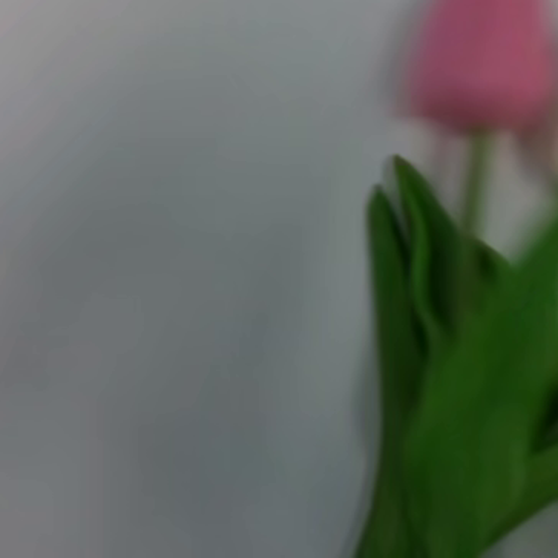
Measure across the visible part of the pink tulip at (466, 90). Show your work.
Actual size: about 3.7 cm
Endpoints: (408, 75), (545, 112)
Apparent size = sqrt((545 - 408)^2 + (112 - 75)^2) = 142 px
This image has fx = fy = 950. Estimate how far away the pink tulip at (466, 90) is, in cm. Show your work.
Depth = focal length * actual size / apparent size = 950 * 3.7 / 142 = 24.8 cm
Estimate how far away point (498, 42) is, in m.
0.253
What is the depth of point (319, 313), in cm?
25.7
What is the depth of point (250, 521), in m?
0.244
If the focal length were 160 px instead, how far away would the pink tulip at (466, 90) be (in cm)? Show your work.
Depth = focal length * actual size / apparent size = 160 * 3.7 / 142 = 4.2 cm
